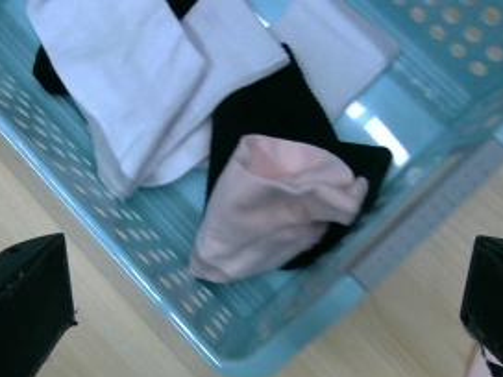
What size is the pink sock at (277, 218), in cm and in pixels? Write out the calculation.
Physical size ≈ 7.2 cm
Edge pixels: (255, 273), (308, 147)
Apparent size = sqrt((308 - 255)^2 + (273 - 147)^2) = 137 px
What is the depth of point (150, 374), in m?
0.249
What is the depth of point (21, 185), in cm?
26.5
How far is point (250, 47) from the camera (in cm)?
22.9
